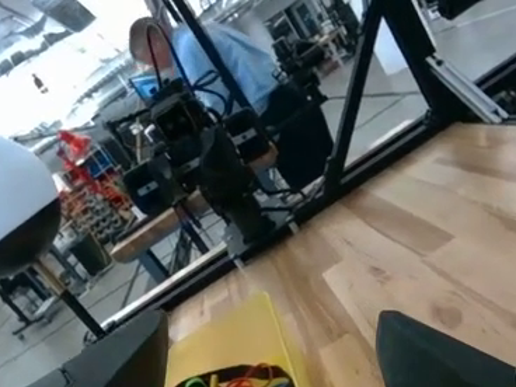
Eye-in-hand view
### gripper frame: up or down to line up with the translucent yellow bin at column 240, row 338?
In the gripper frame, pointing straight at the translucent yellow bin at column 240, row 338 requires the gripper to move down.

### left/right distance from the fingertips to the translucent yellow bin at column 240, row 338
1.3 cm to the left to line up with the translucent yellow bin at column 240, row 338.

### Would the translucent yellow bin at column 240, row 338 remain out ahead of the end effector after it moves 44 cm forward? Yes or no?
no

